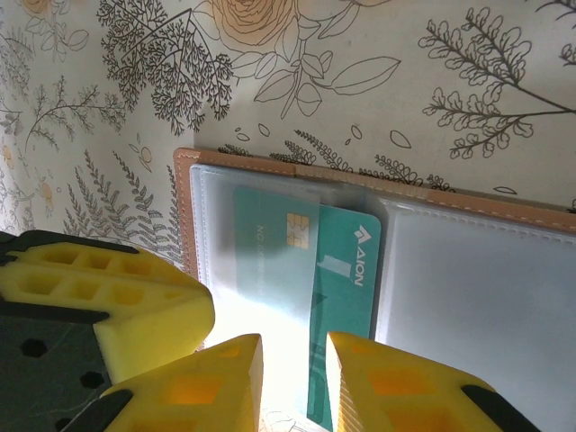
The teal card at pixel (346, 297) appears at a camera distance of 11.6 cm.
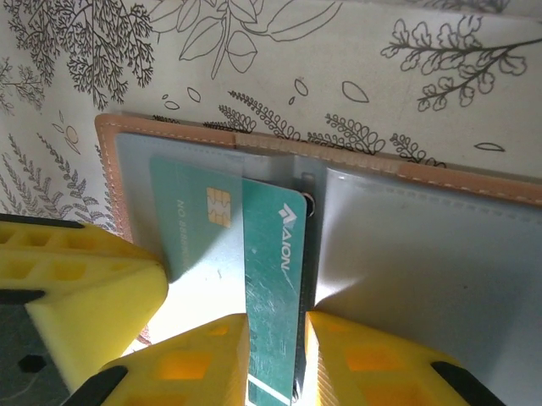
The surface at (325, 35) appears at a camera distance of 7.2 cm.
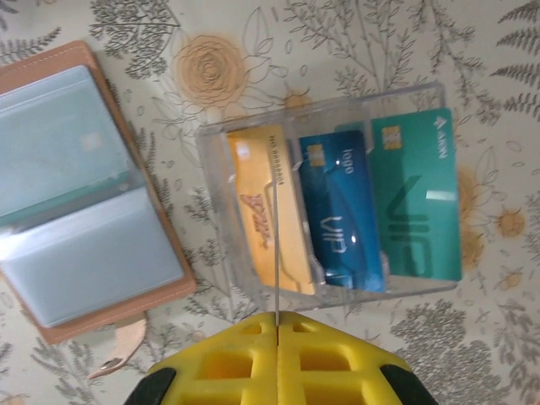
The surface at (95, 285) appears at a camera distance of 20.2 cm.
